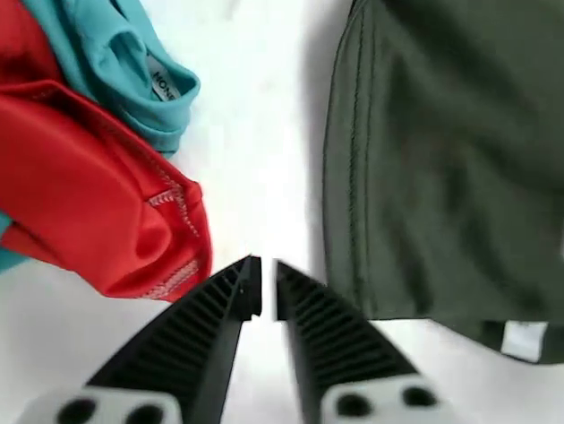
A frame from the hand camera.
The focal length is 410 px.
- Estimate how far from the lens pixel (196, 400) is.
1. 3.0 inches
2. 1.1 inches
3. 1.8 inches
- 1
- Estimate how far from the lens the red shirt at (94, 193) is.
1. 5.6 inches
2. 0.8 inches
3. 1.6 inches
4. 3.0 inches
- 1
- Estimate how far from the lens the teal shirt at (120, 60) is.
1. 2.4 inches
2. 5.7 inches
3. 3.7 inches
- 2
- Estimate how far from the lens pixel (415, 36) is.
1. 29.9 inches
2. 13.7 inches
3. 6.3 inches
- 3
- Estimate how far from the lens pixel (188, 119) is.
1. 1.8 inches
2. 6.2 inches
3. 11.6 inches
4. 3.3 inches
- 2
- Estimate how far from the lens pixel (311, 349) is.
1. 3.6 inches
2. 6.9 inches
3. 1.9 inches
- 1
